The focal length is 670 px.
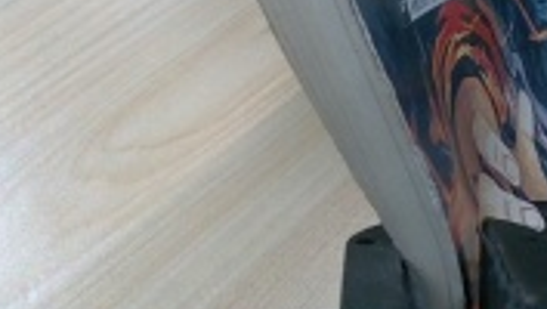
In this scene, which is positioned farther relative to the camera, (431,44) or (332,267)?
(332,267)

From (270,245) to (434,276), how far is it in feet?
0.318

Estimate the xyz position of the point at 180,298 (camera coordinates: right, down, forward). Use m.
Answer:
(-0.023, 0.037, 0.175)

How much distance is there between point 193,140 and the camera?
0.707ft

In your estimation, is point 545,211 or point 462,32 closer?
point 462,32

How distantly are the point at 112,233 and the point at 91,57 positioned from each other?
0.085 meters

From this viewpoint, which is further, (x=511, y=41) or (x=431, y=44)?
(x=511, y=41)

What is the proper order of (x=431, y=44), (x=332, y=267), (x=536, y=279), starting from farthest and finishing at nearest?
1. (x=332, y=267)
2. (x=431, y=44)
3. (x=536, y=279)

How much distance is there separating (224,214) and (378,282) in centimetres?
11.2

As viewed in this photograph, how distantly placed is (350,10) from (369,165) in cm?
1.9

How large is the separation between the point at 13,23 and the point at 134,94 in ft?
0.246

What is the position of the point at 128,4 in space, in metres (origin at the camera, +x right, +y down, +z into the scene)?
(-0.054, -0.056, 0.278)

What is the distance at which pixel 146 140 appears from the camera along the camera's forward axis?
0.220 meters

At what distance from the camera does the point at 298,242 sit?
18.0 centimetres

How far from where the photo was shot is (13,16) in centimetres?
28.6

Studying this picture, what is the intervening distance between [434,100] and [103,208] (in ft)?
0.423

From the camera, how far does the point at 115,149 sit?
0.219 meters

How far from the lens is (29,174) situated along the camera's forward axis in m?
0.219

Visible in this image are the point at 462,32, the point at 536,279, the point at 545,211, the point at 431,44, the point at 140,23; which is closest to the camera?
the point at 536,279

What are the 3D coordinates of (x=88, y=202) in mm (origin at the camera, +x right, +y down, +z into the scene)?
(-53, 15, 206)

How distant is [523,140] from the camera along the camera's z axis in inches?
6.09

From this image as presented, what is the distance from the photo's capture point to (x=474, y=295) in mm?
91

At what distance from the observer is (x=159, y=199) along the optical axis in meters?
0.201
